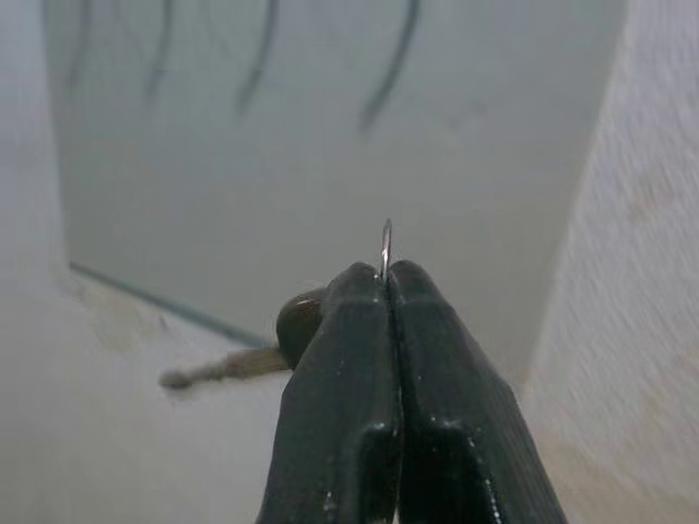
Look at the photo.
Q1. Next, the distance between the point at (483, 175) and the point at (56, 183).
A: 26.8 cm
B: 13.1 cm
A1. A

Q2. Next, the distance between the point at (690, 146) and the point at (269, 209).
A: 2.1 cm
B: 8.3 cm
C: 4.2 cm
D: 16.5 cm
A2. D

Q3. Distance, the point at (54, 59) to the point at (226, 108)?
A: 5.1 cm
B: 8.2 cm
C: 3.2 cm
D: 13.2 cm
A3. D

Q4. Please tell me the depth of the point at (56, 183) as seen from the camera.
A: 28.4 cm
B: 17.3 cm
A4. A

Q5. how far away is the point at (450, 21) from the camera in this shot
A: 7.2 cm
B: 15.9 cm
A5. B

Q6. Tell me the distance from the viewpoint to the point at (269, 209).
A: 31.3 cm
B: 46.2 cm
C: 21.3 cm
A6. C

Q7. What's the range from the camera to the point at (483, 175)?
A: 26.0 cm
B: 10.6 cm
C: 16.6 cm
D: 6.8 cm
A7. C

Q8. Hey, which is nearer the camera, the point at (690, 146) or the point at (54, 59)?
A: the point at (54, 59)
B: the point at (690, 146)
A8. B

